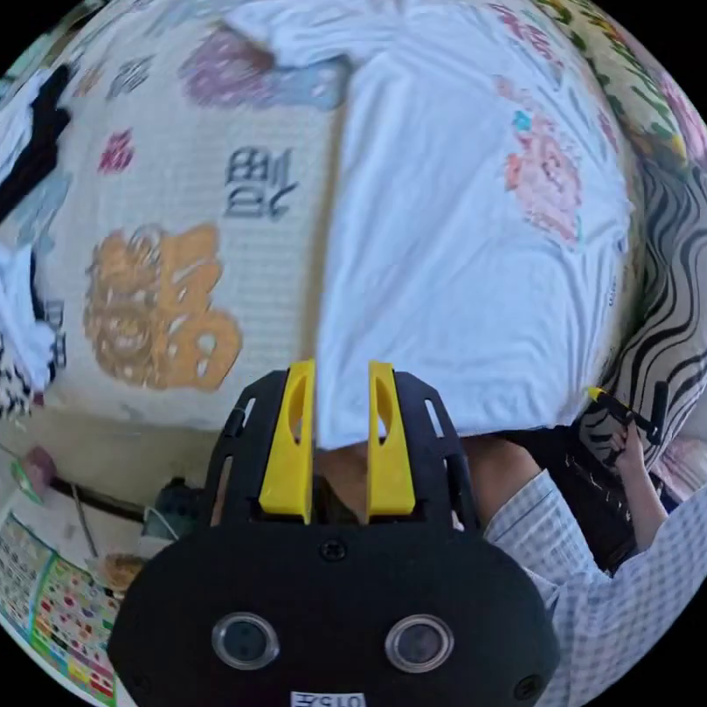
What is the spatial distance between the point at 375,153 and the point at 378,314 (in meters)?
0.175

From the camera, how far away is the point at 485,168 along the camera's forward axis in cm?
22.9

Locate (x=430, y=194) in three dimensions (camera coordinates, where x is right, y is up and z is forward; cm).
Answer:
(8.6, 17.4, 23.0)

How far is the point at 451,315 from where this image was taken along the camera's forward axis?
28.8cm

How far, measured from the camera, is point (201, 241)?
0.200 m

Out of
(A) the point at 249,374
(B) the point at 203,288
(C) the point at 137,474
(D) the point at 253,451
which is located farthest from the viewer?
(C) the point at 137,474

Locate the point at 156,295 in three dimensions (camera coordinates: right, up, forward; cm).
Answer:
(-20.7, 6.3, 20.4)

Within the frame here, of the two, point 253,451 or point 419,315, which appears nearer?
point 253,451

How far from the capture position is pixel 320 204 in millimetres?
215

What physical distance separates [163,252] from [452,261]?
31.7 centimetres

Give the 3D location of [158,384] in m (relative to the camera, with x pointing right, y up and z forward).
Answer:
(-0.228, -0.036, 0.231)

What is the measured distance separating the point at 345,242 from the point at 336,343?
10.8 cm

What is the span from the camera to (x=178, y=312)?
8.51 inches

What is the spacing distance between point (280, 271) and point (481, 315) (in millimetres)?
255

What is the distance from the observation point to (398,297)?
0.871 feet

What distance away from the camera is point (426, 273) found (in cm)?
26.2

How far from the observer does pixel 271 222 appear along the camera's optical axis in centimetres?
21.1

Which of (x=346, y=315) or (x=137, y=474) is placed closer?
(x=346, y=315)

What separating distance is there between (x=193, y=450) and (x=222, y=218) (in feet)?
3.273

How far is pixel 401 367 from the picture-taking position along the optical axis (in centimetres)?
29.8

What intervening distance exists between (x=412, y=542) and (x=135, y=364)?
0.318 meters

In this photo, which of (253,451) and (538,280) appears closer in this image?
(253,451)

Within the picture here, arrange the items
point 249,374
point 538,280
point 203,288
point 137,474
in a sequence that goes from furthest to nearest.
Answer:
point 137,474, point 538,280, point 249,374, point 203,288
